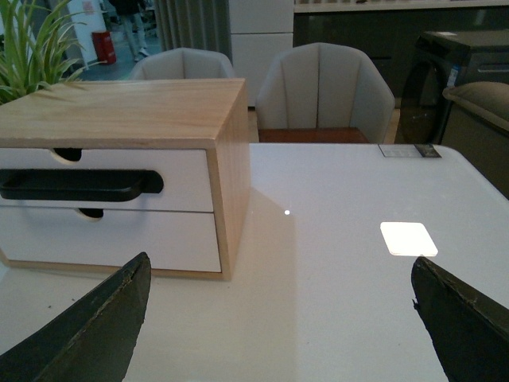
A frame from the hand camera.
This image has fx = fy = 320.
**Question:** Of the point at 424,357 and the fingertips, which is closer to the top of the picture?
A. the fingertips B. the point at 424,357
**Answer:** A

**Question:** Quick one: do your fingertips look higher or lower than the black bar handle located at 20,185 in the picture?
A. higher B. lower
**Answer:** B

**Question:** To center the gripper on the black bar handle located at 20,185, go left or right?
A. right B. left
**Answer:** B

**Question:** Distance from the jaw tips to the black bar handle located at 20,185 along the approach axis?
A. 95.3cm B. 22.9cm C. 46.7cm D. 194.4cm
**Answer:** B

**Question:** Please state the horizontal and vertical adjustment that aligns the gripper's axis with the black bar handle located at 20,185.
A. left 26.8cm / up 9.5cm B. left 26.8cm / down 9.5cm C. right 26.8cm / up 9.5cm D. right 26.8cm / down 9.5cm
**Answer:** B

